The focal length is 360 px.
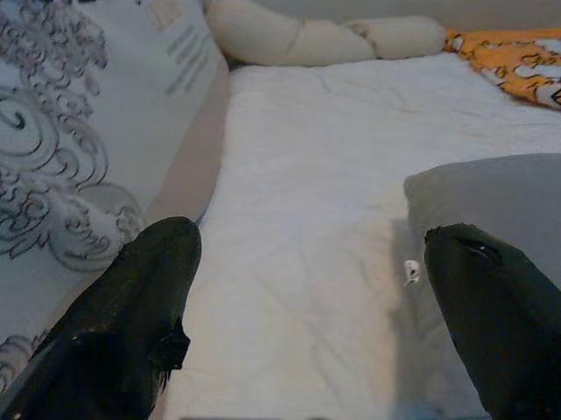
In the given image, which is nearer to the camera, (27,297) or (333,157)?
(27,297)

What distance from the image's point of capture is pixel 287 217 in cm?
46.0

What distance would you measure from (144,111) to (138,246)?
1.112ft

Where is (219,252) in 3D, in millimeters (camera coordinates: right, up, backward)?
(-75, -47, -411)

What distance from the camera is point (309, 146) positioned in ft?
2.051

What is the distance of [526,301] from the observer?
0.064 m

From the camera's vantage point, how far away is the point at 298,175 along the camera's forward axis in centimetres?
54.8

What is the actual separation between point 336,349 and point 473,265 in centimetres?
25.4

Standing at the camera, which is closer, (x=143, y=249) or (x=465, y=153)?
(x=143, y=249)

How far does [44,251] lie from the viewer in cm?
21.2

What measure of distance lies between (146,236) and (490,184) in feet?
0.941

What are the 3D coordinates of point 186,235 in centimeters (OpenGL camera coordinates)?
(-2.5, -0.6, -9.2)

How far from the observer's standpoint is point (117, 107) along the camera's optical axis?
326 mm

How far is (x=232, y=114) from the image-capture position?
75.6 cm

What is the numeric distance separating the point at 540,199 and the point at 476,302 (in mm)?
238

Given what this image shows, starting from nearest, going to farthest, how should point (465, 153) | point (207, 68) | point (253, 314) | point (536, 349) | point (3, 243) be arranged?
point (536, 349), point (3, 243), point (253, 314), point (465, 153), point (207, 68)

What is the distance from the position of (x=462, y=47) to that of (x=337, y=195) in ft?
2.816

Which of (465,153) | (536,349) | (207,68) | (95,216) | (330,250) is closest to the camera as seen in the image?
(536,349)

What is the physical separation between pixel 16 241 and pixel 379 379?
269mm

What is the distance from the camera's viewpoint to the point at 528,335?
0.062 metres

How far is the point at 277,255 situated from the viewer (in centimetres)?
40.3

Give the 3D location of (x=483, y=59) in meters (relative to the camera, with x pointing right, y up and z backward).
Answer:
(0.533, 0.409, -0.961)
